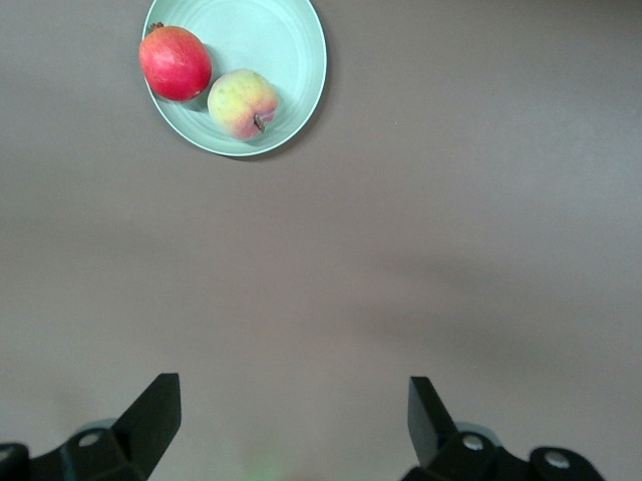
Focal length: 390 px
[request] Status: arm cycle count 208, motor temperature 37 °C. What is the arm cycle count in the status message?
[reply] The arm cycle count is 208.
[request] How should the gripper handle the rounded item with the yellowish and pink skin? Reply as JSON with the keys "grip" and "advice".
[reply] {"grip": "gentle", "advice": "Close the jaws slowly around its sides and avoid squeezing hard, as it may bruise or roll."}
[request] Say how far the red fruit at (176,61) is from the green plate at (281,51). Give it in meters. Answer in JSON.
[reply] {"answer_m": 0.13}
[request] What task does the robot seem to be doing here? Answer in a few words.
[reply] Moving fruit on or off a plate
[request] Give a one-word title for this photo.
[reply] Fruit
